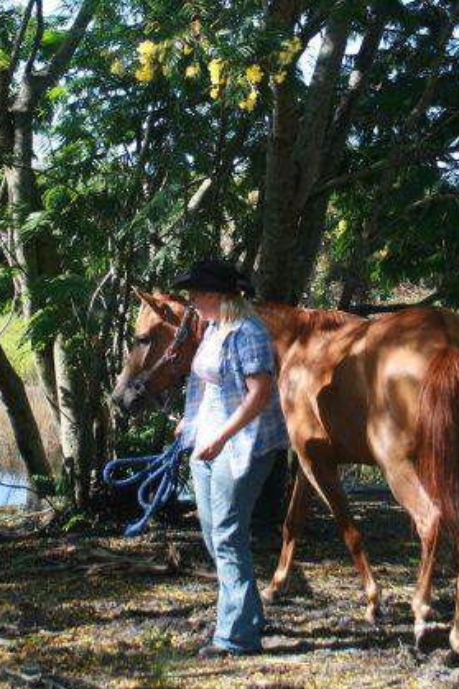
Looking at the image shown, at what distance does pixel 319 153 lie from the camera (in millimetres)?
9384

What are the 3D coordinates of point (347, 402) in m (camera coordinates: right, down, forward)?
(0.61, 0.29, 7.28)

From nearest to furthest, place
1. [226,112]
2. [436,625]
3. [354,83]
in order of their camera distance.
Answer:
[436,625]
[226,112]
[354,83]

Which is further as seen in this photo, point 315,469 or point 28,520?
point 28,520

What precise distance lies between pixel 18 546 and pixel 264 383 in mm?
3454

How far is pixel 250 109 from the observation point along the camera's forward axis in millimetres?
7898

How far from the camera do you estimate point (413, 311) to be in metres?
7.12

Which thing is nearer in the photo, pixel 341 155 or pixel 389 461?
pixel 389 461

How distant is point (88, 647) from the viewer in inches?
263

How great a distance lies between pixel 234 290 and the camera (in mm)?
6455

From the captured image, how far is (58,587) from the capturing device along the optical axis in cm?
800

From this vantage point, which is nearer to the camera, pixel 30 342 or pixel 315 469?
pixel 315 469

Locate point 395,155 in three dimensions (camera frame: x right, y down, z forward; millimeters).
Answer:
(1108, -1261, 9302)

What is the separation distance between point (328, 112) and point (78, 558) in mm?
3341

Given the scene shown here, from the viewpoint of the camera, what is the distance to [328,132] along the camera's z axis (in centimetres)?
959

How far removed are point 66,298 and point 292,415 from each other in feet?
6.55

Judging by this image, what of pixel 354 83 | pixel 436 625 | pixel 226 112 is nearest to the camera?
pixel 436 625

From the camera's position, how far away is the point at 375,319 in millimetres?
7184

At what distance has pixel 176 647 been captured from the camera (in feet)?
21.9

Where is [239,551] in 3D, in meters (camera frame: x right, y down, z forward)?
(0.04, 0.91, 6.36)

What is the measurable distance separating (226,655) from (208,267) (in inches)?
69.1

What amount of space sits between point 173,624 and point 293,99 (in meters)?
3.08

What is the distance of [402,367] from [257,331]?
84cm
